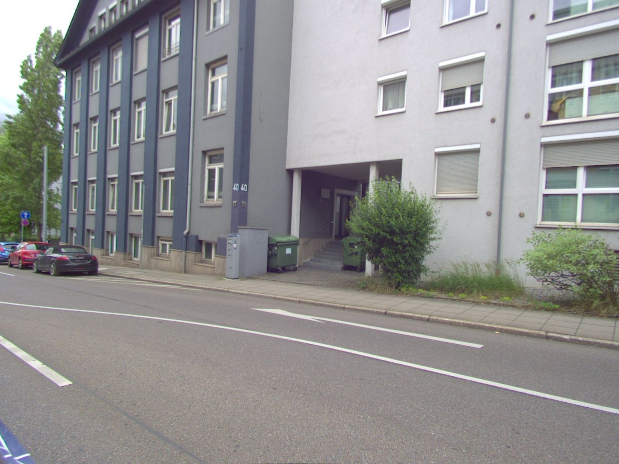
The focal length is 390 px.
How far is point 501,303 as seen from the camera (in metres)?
9.00

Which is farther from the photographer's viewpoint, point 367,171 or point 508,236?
point 367,171

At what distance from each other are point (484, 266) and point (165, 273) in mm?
13193

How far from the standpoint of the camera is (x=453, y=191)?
1250 centimetres

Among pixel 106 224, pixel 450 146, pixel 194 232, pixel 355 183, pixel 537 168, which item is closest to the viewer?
pixel 537 168

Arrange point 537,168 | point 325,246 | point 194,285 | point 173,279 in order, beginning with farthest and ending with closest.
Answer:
1. point 325,246
2. point 173,279
3. point 194,285
4. point 537,168

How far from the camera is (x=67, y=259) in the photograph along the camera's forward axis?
16.5m

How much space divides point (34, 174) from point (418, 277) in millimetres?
37427

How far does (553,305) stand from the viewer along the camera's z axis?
8558 millimetres

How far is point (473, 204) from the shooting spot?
12.0 metres

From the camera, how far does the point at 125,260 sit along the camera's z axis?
21022mm

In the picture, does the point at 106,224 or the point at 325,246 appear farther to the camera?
the point at 106,224

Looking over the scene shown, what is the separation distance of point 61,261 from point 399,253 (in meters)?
14.4

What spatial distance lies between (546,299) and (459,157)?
16.4ft

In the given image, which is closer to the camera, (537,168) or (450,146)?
(537,168)

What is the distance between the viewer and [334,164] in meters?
15.4

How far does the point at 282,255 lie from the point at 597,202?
9999 mm

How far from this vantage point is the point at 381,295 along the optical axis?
1055cm

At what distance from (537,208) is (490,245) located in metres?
1.57

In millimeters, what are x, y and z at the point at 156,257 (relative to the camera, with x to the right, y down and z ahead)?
(-7709, 1246, 19135)

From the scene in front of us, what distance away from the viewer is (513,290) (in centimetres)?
986

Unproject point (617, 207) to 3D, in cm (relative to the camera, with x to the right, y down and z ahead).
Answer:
(779, -59, 1003)

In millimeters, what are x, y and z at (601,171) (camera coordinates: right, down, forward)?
(7561, -1535, 10265)
